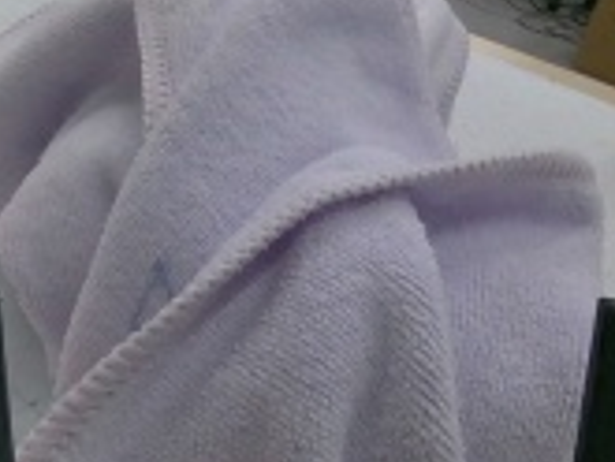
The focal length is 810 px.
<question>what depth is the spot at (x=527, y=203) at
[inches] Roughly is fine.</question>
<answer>Approximately 6 in.</answer>
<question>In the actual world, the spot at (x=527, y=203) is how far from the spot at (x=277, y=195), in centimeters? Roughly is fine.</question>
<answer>Approximately 5 cm.</answer>
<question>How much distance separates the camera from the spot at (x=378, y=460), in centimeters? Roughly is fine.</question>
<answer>Approximately 13 cm.</answer>
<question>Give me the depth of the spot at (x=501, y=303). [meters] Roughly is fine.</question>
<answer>Approximately 0.14 m.</answer>
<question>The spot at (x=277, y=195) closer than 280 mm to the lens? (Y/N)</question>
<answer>Y.</answer>
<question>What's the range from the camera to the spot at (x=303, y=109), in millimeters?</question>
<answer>Approximately 154 mm.</answer>
